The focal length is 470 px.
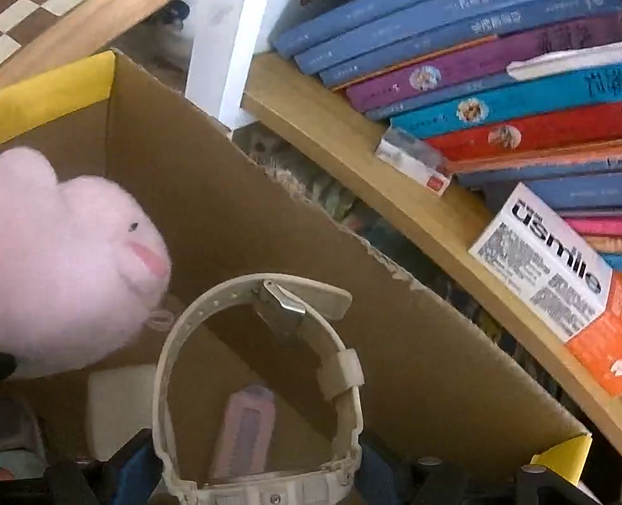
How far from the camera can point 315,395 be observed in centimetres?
20.8

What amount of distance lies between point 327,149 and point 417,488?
0.823 ft

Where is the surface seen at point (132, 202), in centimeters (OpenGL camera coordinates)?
(-5.7, 1.7, -14.5)

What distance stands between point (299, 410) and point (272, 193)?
0.113 metres

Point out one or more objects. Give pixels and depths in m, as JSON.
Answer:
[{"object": "cream wristwatch", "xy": [274, 502], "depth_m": 0.104}]

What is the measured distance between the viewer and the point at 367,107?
0.345m

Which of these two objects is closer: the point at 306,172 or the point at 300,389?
the point at 300,389

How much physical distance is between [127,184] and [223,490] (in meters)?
0.162

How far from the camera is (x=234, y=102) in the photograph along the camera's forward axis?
0.327 metres

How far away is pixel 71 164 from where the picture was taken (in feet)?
0.656

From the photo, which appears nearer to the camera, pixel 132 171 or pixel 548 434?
pixel 548 434

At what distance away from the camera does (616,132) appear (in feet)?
0.793

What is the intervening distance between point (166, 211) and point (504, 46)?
0.228 m

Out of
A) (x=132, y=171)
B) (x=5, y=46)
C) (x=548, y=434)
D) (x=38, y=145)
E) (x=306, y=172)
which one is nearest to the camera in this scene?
(x=548, y=434)

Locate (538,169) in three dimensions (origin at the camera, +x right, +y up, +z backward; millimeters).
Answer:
(151, 59, -288)

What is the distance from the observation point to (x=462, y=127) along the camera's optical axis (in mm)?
309

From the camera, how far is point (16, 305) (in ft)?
0.339

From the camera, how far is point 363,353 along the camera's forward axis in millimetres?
168
